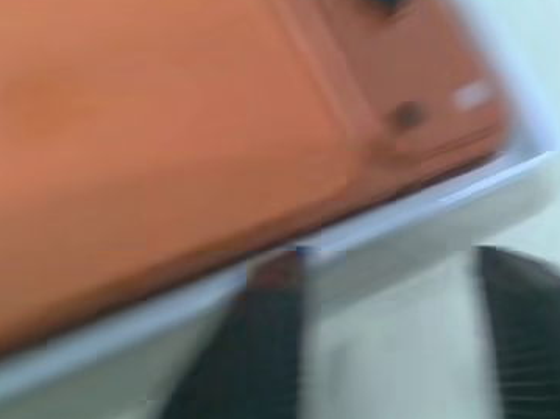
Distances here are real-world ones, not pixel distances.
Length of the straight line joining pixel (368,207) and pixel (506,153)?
~5.2 centimetres

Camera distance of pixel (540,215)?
~16.0 centimetres

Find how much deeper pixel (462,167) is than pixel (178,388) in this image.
~7.9 centimetres

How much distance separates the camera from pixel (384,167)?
~13.7 centimetres

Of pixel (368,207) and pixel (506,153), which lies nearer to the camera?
pixel (368,207)

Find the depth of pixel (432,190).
~15.0 centimetres

